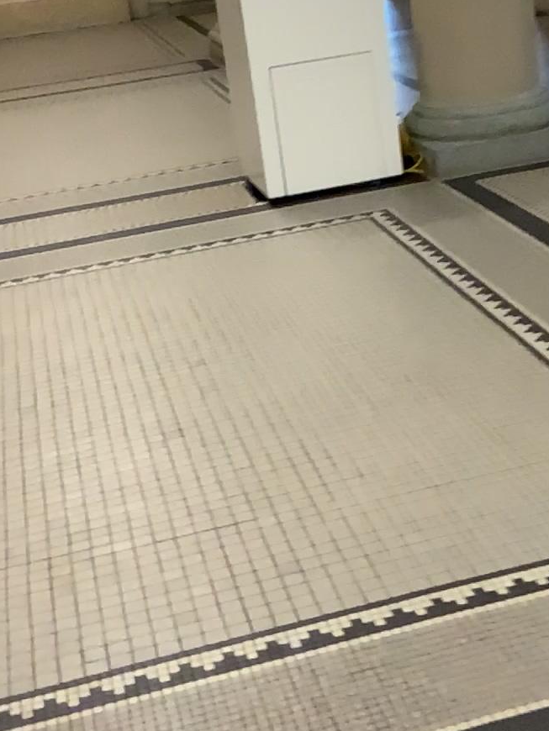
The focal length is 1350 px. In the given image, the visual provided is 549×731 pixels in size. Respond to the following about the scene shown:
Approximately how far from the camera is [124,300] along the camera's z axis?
183 inches

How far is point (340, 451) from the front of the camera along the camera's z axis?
324 centimetres

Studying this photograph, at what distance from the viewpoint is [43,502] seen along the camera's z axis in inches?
126

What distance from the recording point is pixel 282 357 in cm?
390

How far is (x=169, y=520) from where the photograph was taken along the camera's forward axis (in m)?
3.03

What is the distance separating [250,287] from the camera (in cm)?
457

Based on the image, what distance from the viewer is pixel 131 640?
2595 millimetres

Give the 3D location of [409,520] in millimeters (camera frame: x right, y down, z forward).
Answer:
(283, 324, 2870)

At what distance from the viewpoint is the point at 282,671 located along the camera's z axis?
243 centimetres

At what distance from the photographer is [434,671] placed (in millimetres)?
2357
